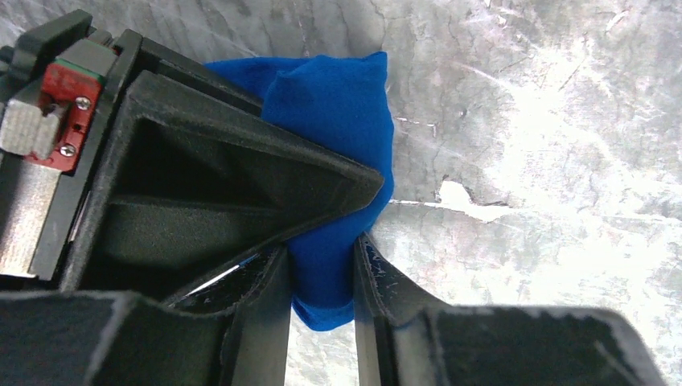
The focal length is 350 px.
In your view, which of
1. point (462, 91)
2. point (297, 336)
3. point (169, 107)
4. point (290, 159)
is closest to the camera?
point (169, 107)

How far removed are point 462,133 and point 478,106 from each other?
0.011 m

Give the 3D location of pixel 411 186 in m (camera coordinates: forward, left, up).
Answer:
(0.144, -0.030, 0.004)

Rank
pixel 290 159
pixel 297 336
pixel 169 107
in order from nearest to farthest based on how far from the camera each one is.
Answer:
pixel 169 107
pixel 290 159
pixel 297 336

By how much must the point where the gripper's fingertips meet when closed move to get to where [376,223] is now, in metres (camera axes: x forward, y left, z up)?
(0.007, -0.022, 0.005)

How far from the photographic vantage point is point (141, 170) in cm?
7.7

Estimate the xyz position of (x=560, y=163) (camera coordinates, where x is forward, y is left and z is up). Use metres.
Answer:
(0.129, -0.083, 0.012)

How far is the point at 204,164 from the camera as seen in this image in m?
0.086

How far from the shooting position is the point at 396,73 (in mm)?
125

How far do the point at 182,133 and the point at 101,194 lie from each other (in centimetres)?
2.1

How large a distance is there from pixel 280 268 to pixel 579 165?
11.5 cm

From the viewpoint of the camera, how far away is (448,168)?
138 mm

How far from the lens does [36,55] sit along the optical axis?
2.43 inches

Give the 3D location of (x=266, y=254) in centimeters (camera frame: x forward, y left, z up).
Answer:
(10.7, 2.3, -1.8)

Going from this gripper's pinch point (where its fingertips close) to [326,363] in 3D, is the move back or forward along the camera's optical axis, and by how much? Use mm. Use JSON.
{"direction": "forward", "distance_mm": 60}

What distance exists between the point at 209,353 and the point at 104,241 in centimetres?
5.4

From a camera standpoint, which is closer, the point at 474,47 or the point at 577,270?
the point at 474,47

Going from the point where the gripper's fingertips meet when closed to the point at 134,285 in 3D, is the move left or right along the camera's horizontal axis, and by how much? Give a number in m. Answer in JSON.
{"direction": "left", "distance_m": 0.052}

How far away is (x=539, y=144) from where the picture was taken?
12.7cm

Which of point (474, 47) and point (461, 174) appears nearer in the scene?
point (474, 47)

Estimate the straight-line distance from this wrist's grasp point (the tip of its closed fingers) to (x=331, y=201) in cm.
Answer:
3.6

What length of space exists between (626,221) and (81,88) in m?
0.178

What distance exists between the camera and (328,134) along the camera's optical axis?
110 mm

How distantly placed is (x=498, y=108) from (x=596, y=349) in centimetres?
10.9

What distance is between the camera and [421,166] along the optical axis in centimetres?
13.9

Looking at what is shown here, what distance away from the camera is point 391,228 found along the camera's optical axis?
15.6cm
